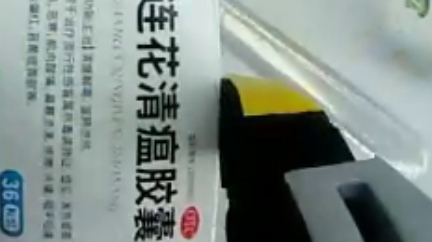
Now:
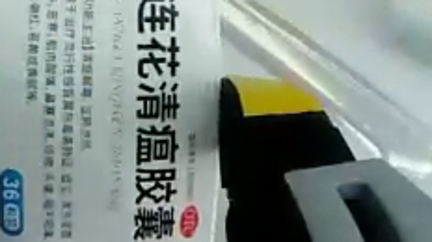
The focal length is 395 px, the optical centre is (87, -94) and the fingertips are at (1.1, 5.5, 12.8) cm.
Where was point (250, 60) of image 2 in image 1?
[251, 69]
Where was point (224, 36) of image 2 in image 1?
[225, 43]
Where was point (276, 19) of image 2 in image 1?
[276, 33]
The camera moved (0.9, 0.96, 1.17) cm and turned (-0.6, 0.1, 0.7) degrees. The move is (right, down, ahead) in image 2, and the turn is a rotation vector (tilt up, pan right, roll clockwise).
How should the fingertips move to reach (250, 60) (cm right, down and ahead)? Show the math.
Match in image 1: (251, 69)
Lens distortion: too large to triangulate
Estimated depth ≈ 14.9 cm
Right of the camera ≈ 6.9 cm
Down from the camera ≈ 6.6 cm
From the fingertips = (right, down, depth) - fingertips = (6.9, 6.6, 14.9) - (1.1, 5.5, 12.8) = (5.8, 1.1, 2.1) cm
Between the fingers? no
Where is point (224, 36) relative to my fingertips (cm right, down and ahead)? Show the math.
Match in image 1: (225, 43)
Lens distortion: too large to triangulate
Estimated depth ≈ 15.8 cm
Right of the camera ≈ 5.9 cm
Down from the camera ≈ 5.7 cm
From the fingertips = (right, down, depth) - fingertips = (5.9, 5.7, 15.8) - (1.1, 5.5, 12.8) = (4.8, 0.2, 3.0) cm
Between the fingers? no
